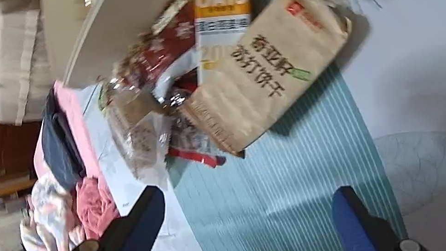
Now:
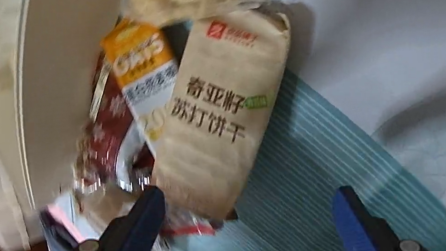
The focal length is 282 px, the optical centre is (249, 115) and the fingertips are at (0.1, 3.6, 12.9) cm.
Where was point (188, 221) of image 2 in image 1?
[196, 148]
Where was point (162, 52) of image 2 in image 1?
[243, 5]
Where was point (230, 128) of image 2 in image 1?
[272, 85]
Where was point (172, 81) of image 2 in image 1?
[241, 31]
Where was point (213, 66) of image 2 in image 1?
[280, 34]
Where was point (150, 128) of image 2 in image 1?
[207, 59]
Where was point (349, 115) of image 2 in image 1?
[363, 116]
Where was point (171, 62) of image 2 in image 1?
[246, 16]
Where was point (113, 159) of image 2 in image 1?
[160, 71]
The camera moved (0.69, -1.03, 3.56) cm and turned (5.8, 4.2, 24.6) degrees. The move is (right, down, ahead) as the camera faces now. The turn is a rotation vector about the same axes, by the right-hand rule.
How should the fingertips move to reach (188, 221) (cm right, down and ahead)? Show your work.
In image 1: (196, 148)
Lens distortion: too large to triangulate
Depth by eye ~ 21.6 cm
Right of the camera ~ -5.0 cm
Down from the camera ~ 8.7 cm
From the fingertips = (right, down, depth) - fingertips = (-5.0, 8.7, 21.6) - (0.1, 3.6, 12.9) = (-5.1, 5.1, 8.7) cm
Between the fingers? no
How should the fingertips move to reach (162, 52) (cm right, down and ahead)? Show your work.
In image 1: (243, 5)
Lens distortion: too large to triangulate
Depth by eye ~ 16.8 cm
Right of the camera ~ -5.5 cm
Down from the camera ~ -4.0 cm
From the fingertips = (right, down, depth) - fingertips = (-5.5, -4.0, 16.8) - (0.1, 3.6, 12.9) = (-5.6, -7.6, 3.9) cm
Between the fingers? no
